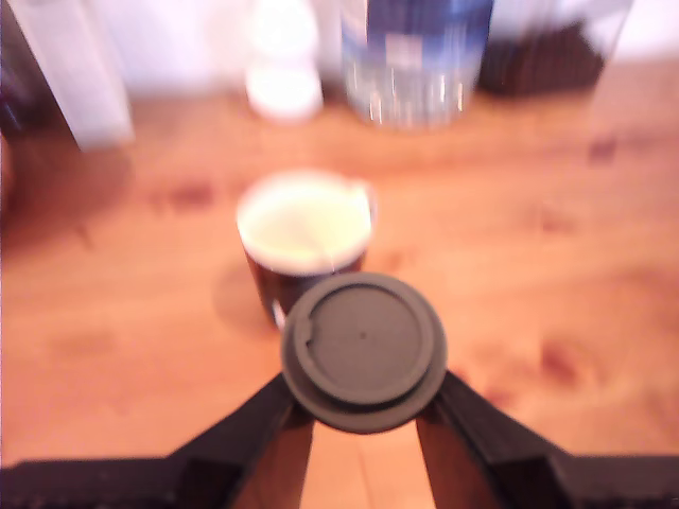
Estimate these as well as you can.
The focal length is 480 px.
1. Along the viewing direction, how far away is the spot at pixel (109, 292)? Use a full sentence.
The spot at pixel (109, 292) lies at roughly 32.6 centimeters from the camera.
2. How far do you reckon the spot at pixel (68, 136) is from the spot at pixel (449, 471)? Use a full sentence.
As the crow flies, the spot at pixel (68, 136) to the spot at pixel (449, 471) is 46.2 centimeters.
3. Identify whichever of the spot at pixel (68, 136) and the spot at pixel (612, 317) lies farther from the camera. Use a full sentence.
Given the spot at pixel (68, 136) and the spot at pixel (612, 317), the farther one from the lens is the spot at pixel (68, 136).
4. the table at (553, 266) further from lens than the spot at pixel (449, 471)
Yes.
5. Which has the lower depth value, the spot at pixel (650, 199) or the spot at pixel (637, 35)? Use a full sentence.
Looking at the spot at pixel (650, 199) and the spot at pixel (637, 35), the camera sits closer to the spot at pixel (650, 199).
